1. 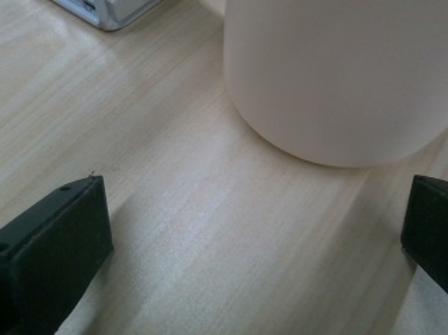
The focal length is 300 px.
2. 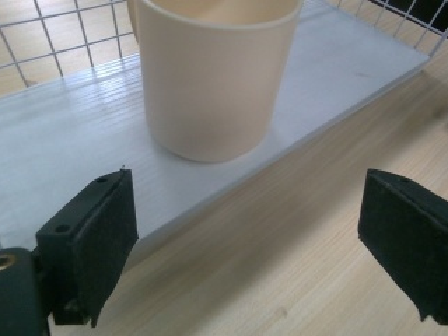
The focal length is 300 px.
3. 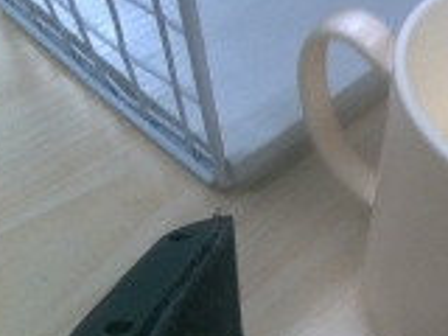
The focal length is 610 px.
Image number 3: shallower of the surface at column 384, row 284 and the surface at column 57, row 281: the surface at column 384, row 284
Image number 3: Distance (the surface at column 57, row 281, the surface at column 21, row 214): 0.032 m
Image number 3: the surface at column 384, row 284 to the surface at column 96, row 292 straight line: 0.092 m
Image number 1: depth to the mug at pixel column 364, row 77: 0.073 m
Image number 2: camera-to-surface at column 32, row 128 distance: 0.196 m
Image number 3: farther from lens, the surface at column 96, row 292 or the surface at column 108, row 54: the surface at column 108, row 54
